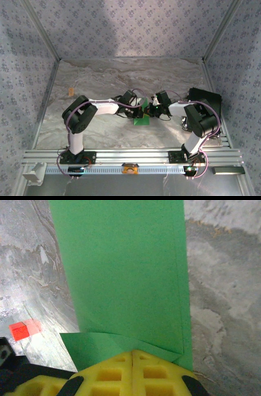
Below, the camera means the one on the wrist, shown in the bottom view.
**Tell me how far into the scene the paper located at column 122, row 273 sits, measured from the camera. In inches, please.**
About 3 inches.

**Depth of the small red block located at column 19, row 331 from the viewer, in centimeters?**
About 38 centimeters.

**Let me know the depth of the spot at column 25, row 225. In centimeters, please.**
About 18 centimeters.

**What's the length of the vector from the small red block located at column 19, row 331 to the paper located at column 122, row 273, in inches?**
About 16 inches.

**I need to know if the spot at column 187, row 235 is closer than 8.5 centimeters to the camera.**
Yes.

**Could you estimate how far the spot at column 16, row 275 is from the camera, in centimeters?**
About 31 centimeters.

